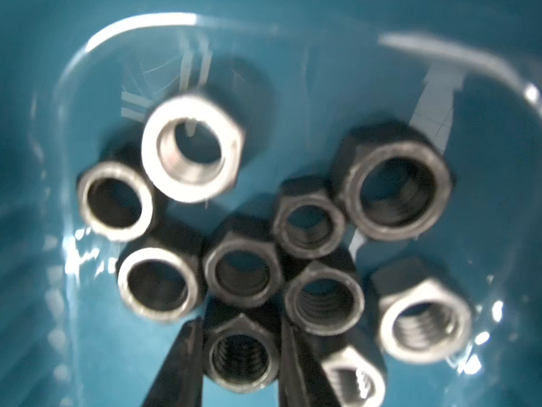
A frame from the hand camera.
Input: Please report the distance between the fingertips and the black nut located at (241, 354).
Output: 0.6cm
